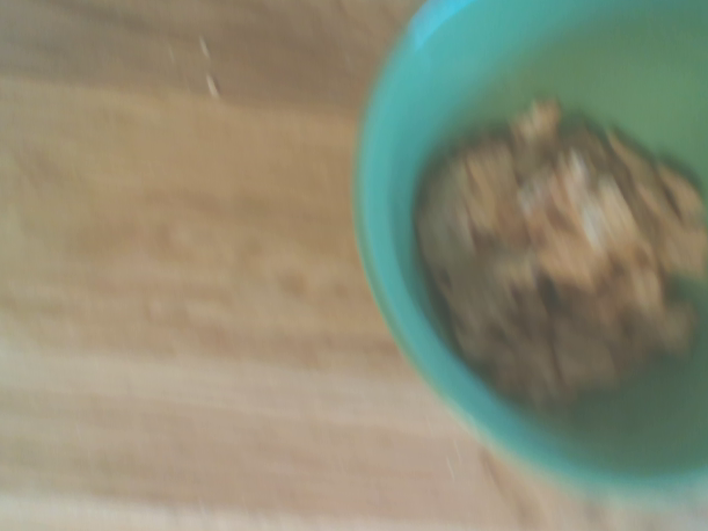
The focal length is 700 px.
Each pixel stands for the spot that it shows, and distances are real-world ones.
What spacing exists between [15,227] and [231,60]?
0.332 feet

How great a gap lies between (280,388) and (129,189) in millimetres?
93

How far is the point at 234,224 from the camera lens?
264mm

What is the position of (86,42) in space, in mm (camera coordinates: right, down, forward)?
(-103, -86, 272)

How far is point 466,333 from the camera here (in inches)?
10.06

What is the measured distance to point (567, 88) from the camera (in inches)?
10.42

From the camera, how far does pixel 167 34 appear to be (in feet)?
0.900

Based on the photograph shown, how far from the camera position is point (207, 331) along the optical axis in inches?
10.17

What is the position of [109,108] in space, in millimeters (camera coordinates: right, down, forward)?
(-93, -60, 268)

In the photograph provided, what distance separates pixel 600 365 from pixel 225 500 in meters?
0.143

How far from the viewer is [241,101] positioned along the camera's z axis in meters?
0.272

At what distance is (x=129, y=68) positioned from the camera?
271mm

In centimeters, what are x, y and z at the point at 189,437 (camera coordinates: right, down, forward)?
(-5.9, 6.1, 25.3)

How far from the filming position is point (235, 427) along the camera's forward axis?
25.4 cm

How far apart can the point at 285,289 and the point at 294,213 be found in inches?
1.14

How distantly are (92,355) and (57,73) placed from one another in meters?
0.108

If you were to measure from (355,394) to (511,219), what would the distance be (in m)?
0.087

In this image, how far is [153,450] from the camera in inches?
9.89
